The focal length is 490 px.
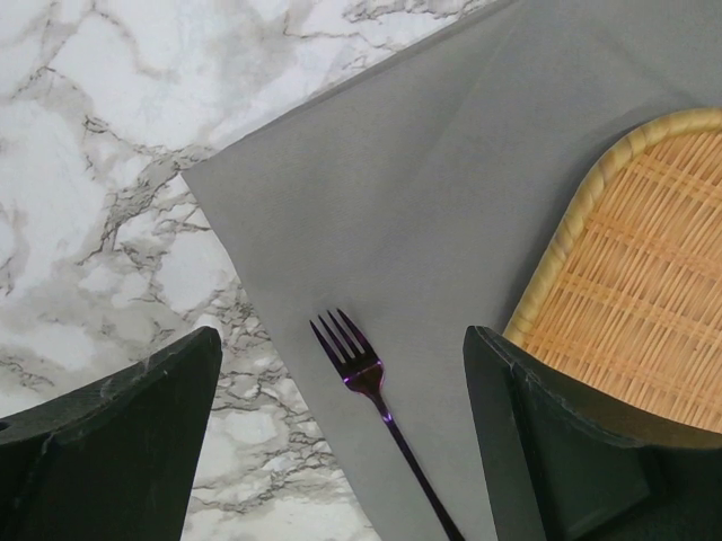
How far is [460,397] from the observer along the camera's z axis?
27.8cm

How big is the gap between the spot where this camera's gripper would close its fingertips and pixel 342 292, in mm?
121

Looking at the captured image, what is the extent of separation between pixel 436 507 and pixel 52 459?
273 millimetres

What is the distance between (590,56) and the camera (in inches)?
9.20

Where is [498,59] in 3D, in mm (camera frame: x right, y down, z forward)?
(67, -104, 238)

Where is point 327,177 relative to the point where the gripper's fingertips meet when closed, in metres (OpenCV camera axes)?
(-0.012, -0.069, 0.105)

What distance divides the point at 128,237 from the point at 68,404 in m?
0.213

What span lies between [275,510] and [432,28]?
0.982ft

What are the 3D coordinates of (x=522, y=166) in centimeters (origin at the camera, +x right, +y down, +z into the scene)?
(8.2, -5.3, 24.6)

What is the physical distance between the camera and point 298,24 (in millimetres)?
248

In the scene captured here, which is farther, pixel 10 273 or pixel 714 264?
pixel 10 273

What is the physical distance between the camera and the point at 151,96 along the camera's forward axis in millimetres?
262

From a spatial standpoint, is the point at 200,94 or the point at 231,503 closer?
the point at 200,94

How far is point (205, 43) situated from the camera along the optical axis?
253 millimetres

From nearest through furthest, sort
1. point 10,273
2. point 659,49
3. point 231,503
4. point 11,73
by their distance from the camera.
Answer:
point 659,49 < point 11,73 < point 10,273 < point 231,503

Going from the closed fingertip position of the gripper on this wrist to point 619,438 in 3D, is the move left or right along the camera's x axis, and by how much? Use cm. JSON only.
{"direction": "right", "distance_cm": 4.0}

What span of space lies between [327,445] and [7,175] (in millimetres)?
244

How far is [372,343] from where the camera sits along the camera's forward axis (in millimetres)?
274

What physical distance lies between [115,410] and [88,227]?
0.231 metres

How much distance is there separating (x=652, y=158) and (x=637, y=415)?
0.186m

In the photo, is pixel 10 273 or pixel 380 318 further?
pixel 10 273

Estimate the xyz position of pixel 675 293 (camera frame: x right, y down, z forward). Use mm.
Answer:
(163, 12, 249)

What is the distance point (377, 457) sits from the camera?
294 mm

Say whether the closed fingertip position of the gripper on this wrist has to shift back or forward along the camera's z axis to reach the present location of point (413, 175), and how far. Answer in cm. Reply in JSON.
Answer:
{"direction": "forward", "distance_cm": 10.3}

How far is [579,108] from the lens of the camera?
0.238m

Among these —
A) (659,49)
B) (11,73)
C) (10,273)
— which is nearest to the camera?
(659,49)

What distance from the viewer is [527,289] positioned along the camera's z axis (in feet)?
0.791
